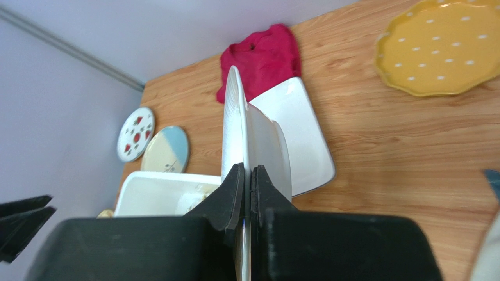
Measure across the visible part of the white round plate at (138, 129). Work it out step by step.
True size ≈ 20.7 cm
Edge pixels: (122, 161), (148, 108)
Size in pixels = sqrt((148 - 122)^2 + (161 - 108)^2) = 59 px
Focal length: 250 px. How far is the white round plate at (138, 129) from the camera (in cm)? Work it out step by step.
Distance from the camera = focal length * true size / size in pixels = 250 * 20.7 / 59 = 87.7 cm
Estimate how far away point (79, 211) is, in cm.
81.8
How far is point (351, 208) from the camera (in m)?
0.431
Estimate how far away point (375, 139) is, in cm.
44.4
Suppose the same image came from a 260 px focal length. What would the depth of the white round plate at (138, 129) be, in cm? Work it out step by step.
Distance from the camera = focal length * true size / size in pixels = 260 * 20.7 / 59 = 91.2 cm
